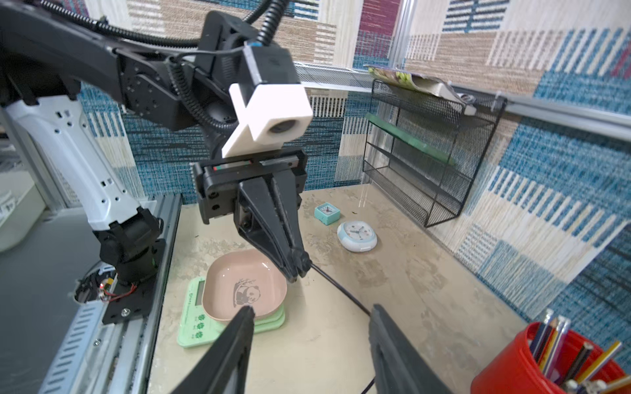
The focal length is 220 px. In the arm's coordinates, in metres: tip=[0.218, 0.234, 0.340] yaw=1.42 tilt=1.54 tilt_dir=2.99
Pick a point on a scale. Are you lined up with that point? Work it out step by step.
Scale: at (200, 329)
Going straight down, the gripper lands: below the picture
Gap right in the picture ≈ -0.162 m
Gap up in the picture ≈ 0.175 m
Picture right, in the arm's axes = (cos(yaw), sin(yaw)) = (cos(1.42), sin(1.42)) = (0.150, 0.989)
Picture up, in the arm's axes = (-sin(yaw), cos(yaw)) = (-0.989, 0.150)
Move = gap right * picture right + gap up * picture up = -0.162 * (0.150, 0.989) + 0.175 * (-0.989, 0.150) = (-0.197, -0.134) m
Target = tip + move = (0.218, 0.234) + (-0.197, -0.134) = (0.021, 0.100) m
Distance to move = sqrt((-0.197)^2 + (-0.134)^2) = 0.238 m
Lined up (within 0.02 m)? 0.238 >= 0.02, so no
